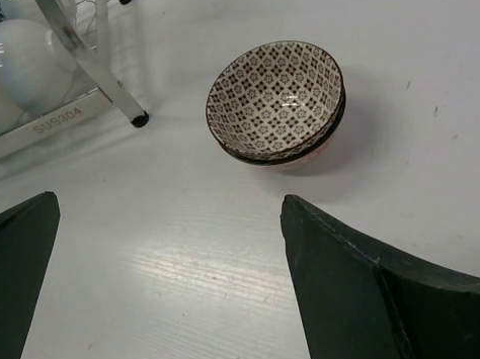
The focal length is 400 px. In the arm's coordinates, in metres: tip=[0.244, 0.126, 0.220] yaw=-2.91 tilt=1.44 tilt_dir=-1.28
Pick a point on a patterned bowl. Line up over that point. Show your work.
Patterned bowl: at (276, 101)
Going straight down, the gripper lands at: (298, 308)
Gap right in the picture ≈ 0.013 m, after correcting for the viewing angle (in raw pixels, the point is left of the landing spot)
Gap up in the picture ≈ 0.185 m
Picture right, in the arm's axes = (cos(yaw), sin(yaw)) = (cos(-2.91), sin(-2.91)) = (-0.973, -0.230)
Picture up, in the arm's axes = (-sin(yaw), cos(yaw)) = (0.230, -0.973)
Move = gap right · picture right + gap up · picture up = 0.013 · (-0.973, -0.230) + 0.185 · (0.230, -0.973) = (0.030, -0.183) m
Target = tip + move = (0.244, 0.126) + (0.030, -0.183) = (0.274, -0.057) m
Distance to move = √(0.030² + (-0.183)²) = 0.185 m
Lined up before the move (within 0.02 m)? 0.185 ≥ 0.02, so no
